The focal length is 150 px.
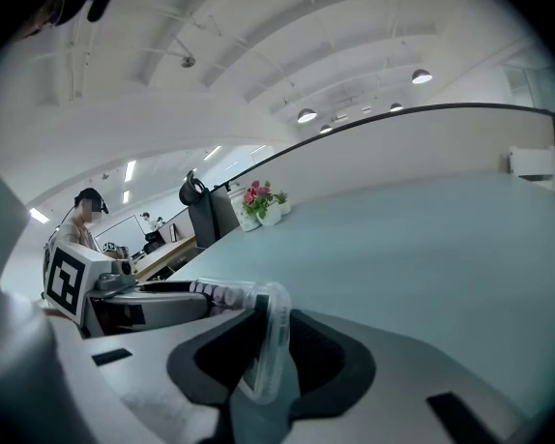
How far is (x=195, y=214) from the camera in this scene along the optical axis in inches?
36.79

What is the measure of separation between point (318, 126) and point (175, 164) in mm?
5586

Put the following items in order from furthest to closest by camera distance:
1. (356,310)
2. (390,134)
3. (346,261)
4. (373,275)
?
(390,134)
(346,261)
(373,275)
(356,310)

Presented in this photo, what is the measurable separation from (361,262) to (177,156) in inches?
230.50

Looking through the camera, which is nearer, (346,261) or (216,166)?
(346,261)

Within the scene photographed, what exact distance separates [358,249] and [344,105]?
6.375 meters

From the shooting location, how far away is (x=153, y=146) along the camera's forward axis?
1.801 m

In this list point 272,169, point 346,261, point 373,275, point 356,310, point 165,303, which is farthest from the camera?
point 272,169

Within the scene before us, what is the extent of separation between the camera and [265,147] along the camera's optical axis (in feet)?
15.473

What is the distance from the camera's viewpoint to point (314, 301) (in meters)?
0.163

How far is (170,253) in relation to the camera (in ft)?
3.197

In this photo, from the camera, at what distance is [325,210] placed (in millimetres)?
453

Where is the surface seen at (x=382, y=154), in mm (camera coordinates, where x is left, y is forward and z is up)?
(-371, 439, 247)

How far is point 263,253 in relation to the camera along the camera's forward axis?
34.0 centimetres

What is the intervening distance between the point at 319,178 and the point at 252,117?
4307mm

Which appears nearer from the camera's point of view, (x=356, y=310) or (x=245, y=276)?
(x=356, y=310)

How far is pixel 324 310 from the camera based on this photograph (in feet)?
0.479

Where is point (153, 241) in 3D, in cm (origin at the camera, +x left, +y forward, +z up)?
(180.3, 172.5, -24.6)

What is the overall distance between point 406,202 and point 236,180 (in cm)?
76.1

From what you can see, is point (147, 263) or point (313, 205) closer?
point (313, 205)

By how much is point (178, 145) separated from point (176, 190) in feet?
14.529

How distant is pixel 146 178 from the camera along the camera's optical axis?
398.5cm

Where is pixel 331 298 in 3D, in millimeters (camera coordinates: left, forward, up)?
(-66, 158, -92)
